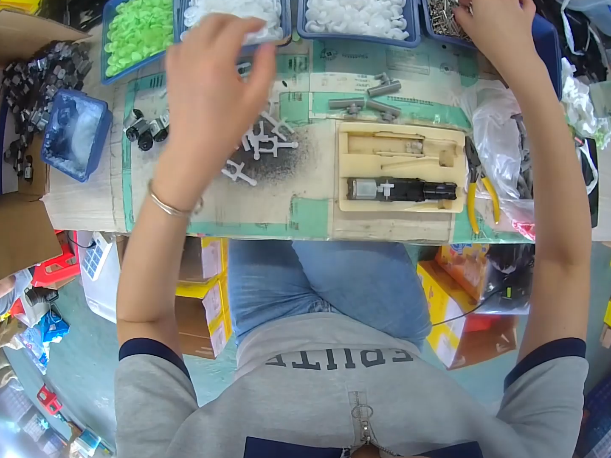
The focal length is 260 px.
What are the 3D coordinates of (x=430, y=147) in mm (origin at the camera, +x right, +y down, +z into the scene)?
(132, -86, 244)

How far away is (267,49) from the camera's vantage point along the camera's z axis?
17.1cm

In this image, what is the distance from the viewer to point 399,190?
9.90 inches

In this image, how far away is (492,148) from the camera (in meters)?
0.23

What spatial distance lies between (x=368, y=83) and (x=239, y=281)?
1.154ft

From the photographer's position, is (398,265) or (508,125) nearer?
(508,125)

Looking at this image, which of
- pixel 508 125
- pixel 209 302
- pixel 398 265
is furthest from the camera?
pixel 209 302

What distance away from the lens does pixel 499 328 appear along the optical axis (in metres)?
0.73

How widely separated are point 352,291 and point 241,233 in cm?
16.3

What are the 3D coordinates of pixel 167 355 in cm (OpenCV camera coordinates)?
(-14.3, 13.0, 21.8)

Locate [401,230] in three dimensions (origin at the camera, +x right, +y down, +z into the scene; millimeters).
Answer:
(108, 1, 281)

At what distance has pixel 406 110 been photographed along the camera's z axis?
9.77 inches

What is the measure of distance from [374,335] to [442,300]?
1.717 feet

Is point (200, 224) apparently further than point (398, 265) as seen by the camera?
No

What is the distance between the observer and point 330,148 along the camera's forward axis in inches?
10.45

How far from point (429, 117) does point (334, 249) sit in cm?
19.6

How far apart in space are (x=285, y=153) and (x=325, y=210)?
0.244ft

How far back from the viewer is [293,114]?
10.22 inches

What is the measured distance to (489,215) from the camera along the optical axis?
269 millimetres

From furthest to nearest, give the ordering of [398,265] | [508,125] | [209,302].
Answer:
1. [209,302]
2. [398,265]
3. [508,125]

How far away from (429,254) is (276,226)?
2.826ft

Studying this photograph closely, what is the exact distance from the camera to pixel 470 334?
695 mm

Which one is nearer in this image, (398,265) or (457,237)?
(457,237)
